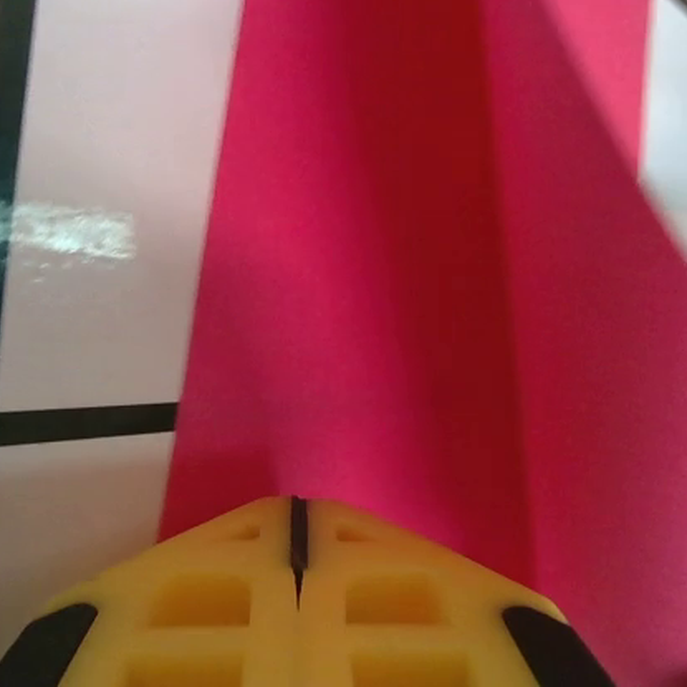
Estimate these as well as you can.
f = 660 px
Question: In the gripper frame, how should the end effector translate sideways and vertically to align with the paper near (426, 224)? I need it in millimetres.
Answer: 21 right and 34 up

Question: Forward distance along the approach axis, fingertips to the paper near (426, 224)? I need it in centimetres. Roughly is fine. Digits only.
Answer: 4

